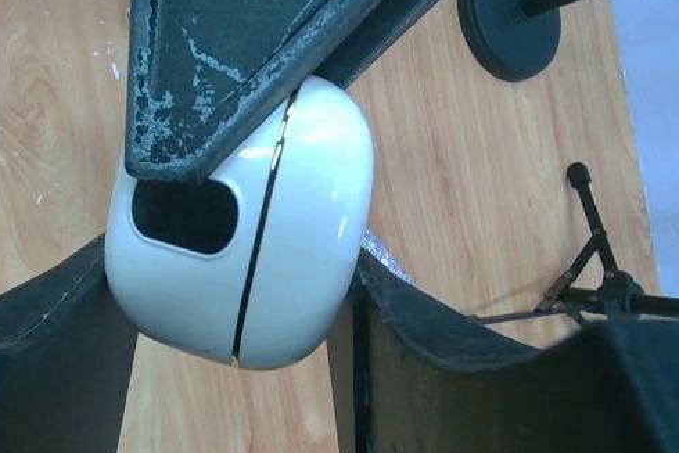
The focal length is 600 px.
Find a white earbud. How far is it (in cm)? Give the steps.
Position in the image: (229, 248)
Edge pixels: (116, 186), (360, 240)
Apparent size = √((360 - 116)² + (240 - 186)²) = 250 px
Real size ≈ 4.2 cm
Distance from the camera = focal length · real size / apparent size = 600 · 4.2 / 250 = 10.1 cm
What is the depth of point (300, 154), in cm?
9.4
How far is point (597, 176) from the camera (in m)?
0.531
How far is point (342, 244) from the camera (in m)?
0.096
